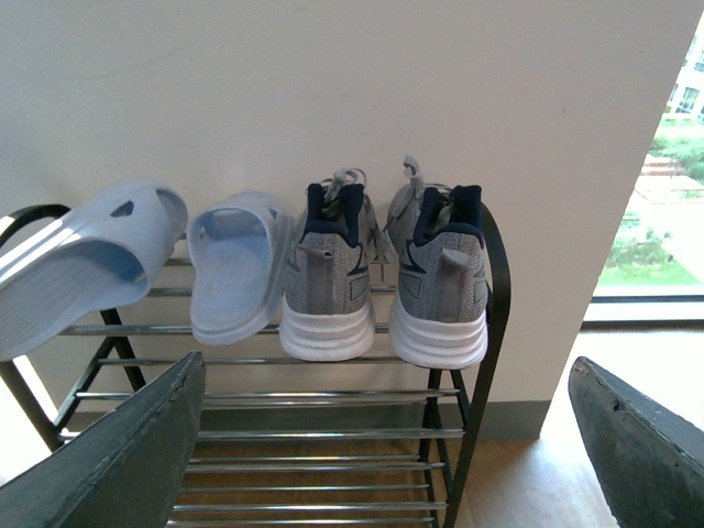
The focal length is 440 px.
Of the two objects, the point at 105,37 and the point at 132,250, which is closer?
the point at 132,250

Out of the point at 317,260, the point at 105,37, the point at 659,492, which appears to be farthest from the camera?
the point at 105,37

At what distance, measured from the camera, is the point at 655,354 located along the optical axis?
3.850ft

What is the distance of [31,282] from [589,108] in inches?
22.98

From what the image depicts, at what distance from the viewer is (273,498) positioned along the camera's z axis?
81.3 centimetres

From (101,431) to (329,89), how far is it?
1.546ft

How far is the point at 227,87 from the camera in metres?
0.482

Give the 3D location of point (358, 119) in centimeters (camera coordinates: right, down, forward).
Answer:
(0.7, -17.3, 50.4)

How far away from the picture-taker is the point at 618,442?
81 mm

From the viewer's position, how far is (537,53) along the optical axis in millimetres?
469

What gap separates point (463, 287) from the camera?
314mm

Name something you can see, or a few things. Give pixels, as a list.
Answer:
- shoe rack [330, 438]

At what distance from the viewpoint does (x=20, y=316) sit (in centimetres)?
34.1

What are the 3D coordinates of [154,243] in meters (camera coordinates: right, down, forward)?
(-0.169, -0.022, 0.374)

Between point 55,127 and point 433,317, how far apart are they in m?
0.481

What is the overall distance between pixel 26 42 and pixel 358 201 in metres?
0.403

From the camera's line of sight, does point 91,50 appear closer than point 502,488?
Yes

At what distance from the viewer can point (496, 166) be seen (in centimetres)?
53.6
